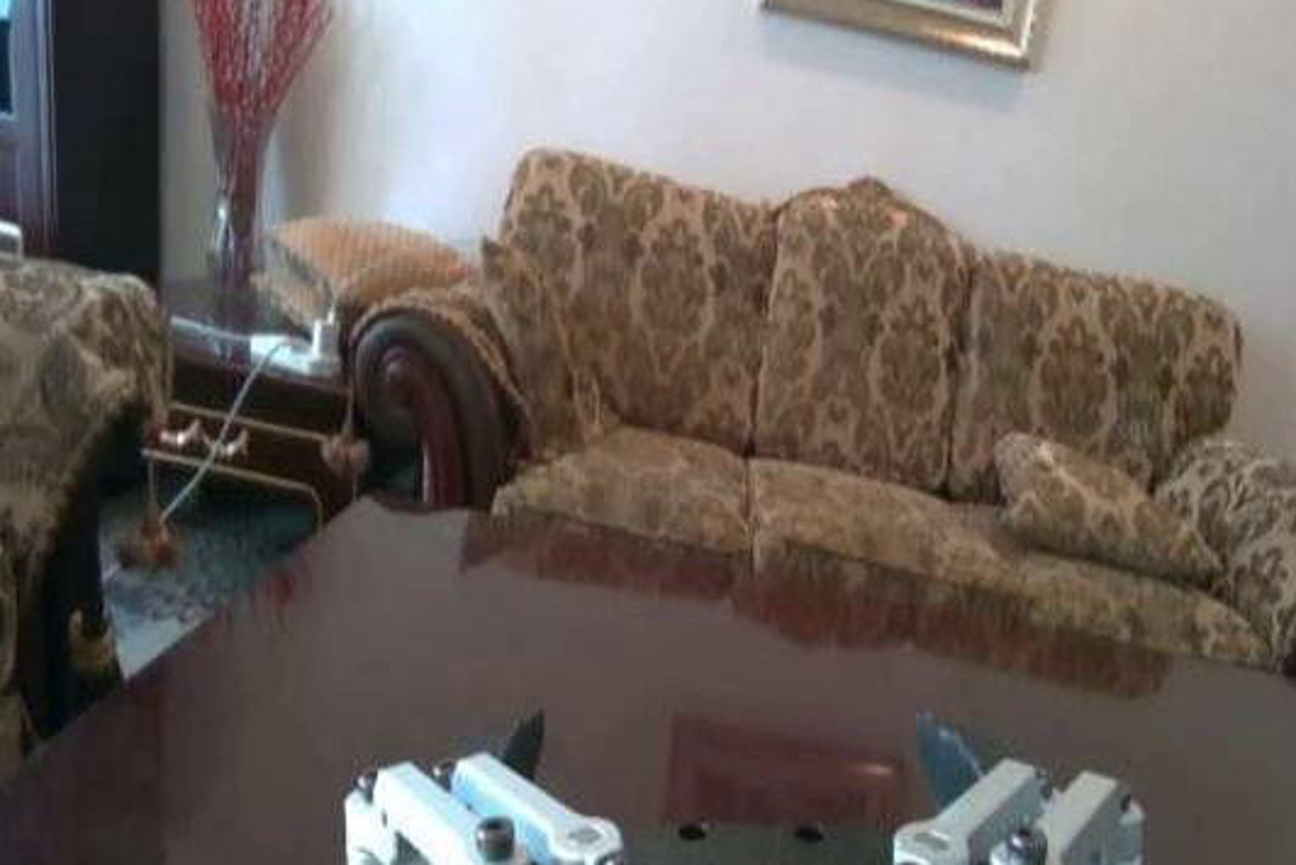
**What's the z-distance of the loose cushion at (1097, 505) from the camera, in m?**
1.781m

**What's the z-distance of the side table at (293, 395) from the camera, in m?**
1.702m

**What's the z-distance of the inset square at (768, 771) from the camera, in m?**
0.754m

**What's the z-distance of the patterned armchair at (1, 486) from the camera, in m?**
1.053m

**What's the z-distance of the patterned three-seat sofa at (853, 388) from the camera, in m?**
2.154m

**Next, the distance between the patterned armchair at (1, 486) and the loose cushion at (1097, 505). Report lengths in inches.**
78.1in

